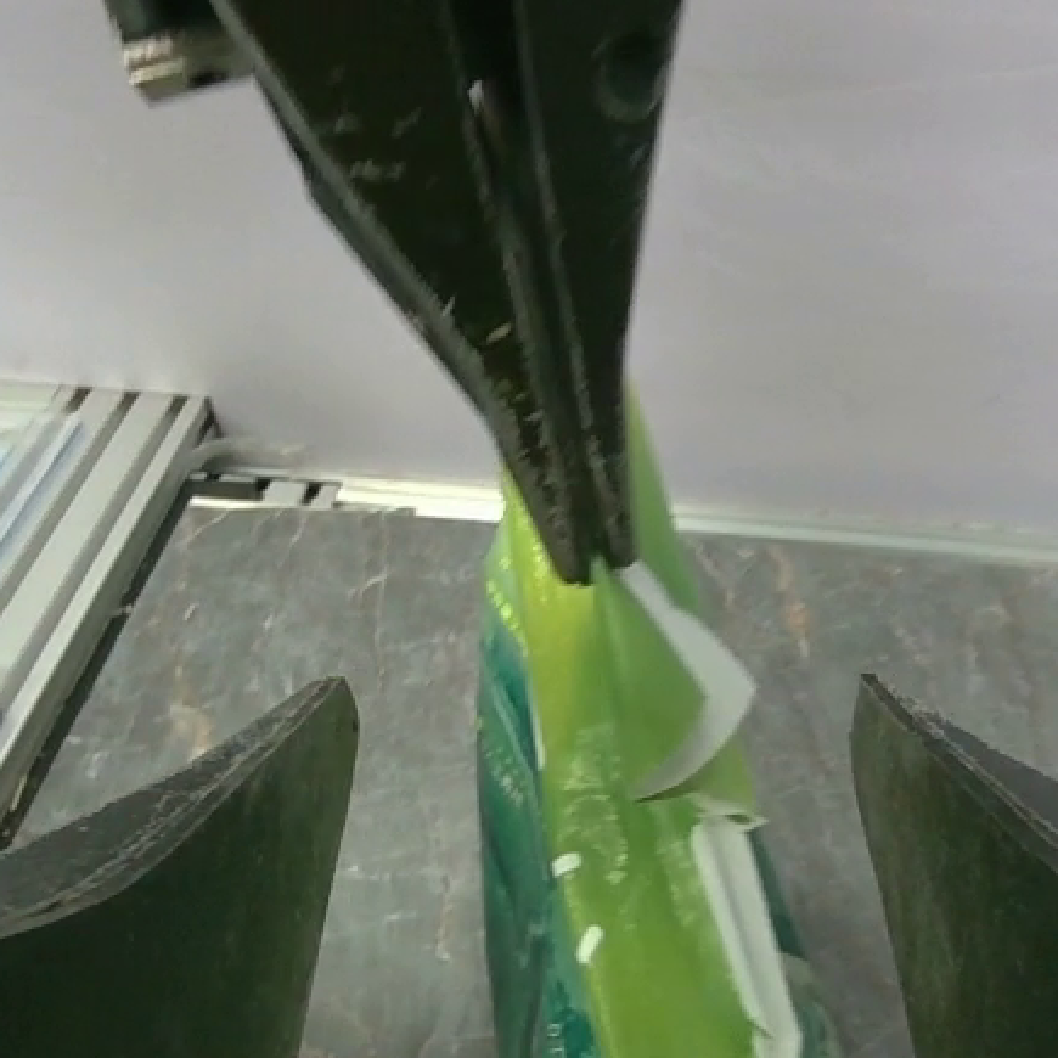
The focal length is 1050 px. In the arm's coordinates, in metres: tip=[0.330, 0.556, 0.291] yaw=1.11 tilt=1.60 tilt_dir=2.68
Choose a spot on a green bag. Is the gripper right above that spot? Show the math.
Green bag: pixel (667, 1039)
Where the gripper would land: (583, 925)
Offset right in the picture ≈ 0.016 m
Offset up in the picture ≈ -0.021 m
Picture right, in the arm's axes = (cos(yaw), sin(yaw)) = (cos(1.11), sin(1.11)) = (0.445, 0.896)
Picture up, in the arm's axes = (-sin(yaw), cos(yaw)) = (-0.896, 0.445)
Move = offset right × picture right + offset up × picture up = 0.016 × (0.445, 0.896) + (-0.021) × (-0.896, 0.445) = (0.026, 0.005) m
Goal = tip + move = (0.330, 0.556) + (0.026, 0.005) = (0.356, 0.561) m
Distance to move = √(0.026² + 0.005²) = 0.026 m
Lined up (within 0.02 m)? 0.026 ≥ 0.02, so no
